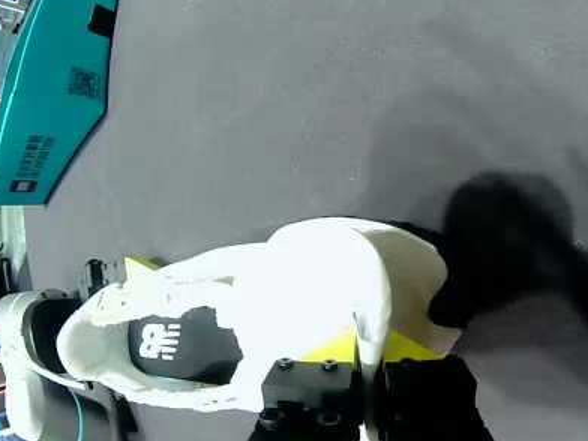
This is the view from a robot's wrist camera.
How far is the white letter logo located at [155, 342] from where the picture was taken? 23.2 cm
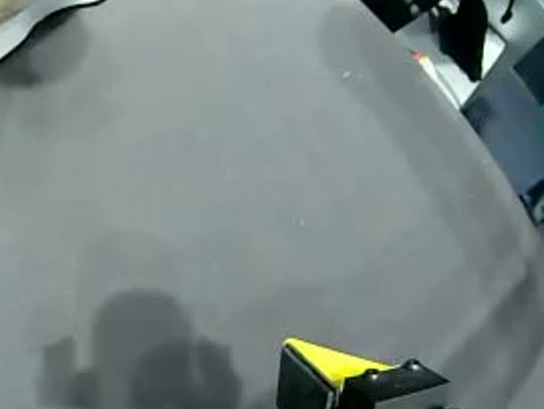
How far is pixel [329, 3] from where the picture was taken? 46.5 cm
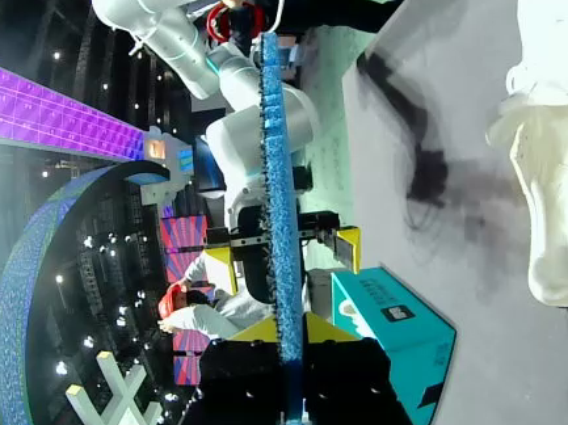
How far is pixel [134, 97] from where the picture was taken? 527.3 cm
